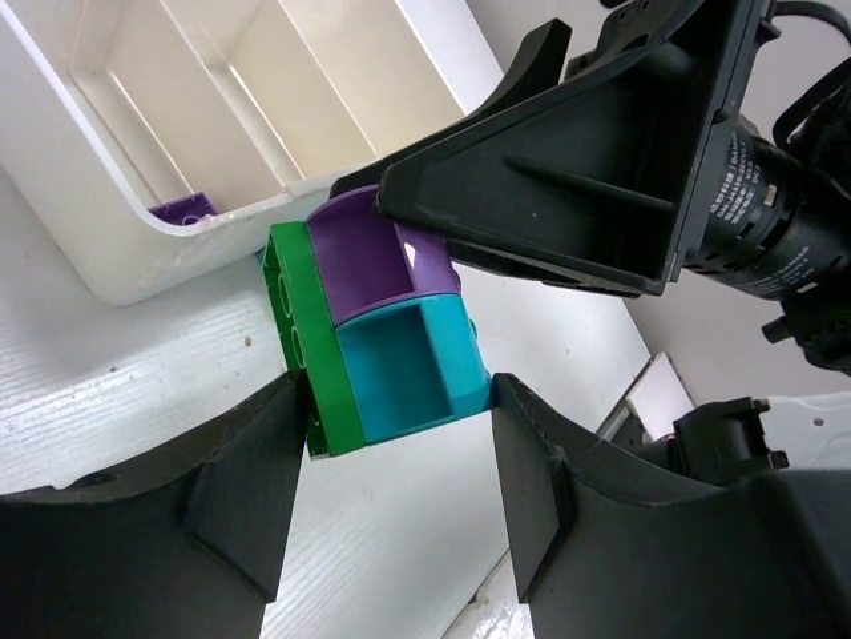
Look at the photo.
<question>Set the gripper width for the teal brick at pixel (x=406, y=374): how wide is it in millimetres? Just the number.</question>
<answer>33</answer>
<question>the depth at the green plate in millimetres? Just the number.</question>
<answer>135</answer>
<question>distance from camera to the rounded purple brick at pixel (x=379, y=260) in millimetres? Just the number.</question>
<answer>131</answer>
